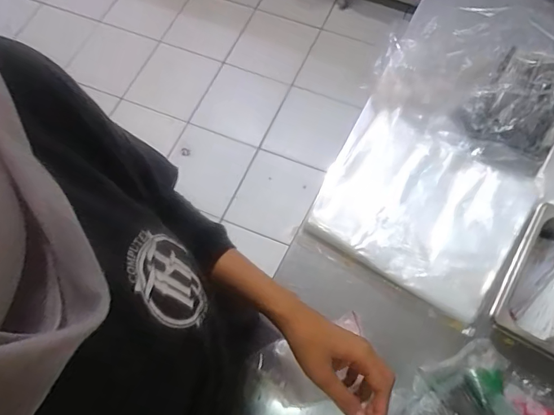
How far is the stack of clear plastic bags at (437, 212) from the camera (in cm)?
59.2
